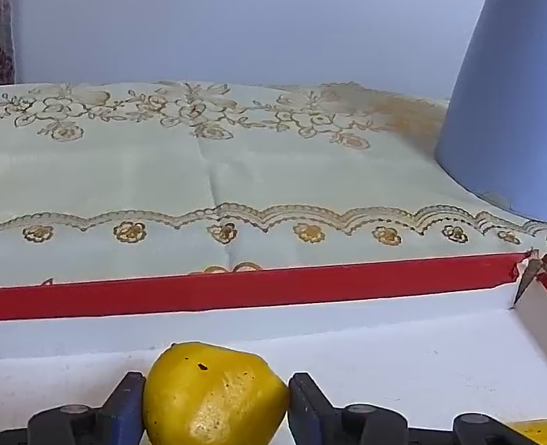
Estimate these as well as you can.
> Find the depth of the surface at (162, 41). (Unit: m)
1.066 m
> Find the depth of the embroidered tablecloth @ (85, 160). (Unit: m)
0.347 m
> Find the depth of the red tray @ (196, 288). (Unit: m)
0.210 m
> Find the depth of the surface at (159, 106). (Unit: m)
0.452 m
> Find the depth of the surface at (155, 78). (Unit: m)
1.111 m
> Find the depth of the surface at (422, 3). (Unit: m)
0.968 m
